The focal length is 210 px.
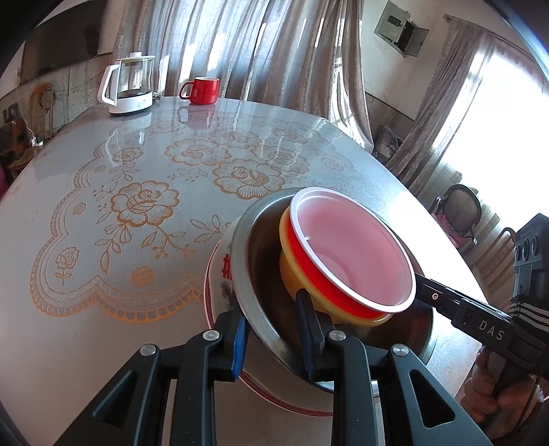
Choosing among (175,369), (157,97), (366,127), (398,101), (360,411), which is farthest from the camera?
(398,101)

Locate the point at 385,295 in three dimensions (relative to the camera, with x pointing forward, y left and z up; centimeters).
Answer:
(14.7, -8.9, -4.4)

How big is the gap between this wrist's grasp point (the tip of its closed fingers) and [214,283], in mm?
39

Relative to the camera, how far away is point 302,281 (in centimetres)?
11.2

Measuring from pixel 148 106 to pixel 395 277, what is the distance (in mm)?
652

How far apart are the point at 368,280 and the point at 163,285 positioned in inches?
7.05

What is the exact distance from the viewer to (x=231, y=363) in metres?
0.066

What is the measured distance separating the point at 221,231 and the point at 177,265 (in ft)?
0.207

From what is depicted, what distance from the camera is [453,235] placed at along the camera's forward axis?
147.8 cm

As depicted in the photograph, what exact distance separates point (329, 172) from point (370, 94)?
7.772 ft

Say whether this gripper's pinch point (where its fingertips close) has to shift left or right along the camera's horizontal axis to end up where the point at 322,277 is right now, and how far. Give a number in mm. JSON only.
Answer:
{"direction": "right", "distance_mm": 26}

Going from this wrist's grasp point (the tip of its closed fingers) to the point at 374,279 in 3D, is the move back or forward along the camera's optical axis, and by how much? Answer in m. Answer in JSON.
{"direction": "forward", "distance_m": 0.037}

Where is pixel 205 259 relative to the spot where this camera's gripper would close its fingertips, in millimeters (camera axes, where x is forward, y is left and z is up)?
(62, 64, 16)

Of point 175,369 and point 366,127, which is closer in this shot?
point 175,369

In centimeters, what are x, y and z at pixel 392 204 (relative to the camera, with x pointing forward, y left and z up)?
(40.3, -26.0, 7.6)

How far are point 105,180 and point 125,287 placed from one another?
0.180 m

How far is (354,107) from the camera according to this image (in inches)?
62.87

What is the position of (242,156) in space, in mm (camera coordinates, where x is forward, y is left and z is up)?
(349, 54, 147)

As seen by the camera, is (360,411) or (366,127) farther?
(366,127)

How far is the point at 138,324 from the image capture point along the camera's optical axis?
0.132 meters

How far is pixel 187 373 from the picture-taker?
55 mm

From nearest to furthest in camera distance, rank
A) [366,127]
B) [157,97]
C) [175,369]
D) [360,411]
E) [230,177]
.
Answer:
[360,411], [175,369], [230,177], [157,97], [366,127]

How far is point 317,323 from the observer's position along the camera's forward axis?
0.284 ft

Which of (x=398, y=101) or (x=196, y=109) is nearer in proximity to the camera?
(x=196, y=109)

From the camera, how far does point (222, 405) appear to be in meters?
0.112

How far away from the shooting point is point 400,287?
0.457 ft

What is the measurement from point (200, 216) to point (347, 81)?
198.3 centimetres
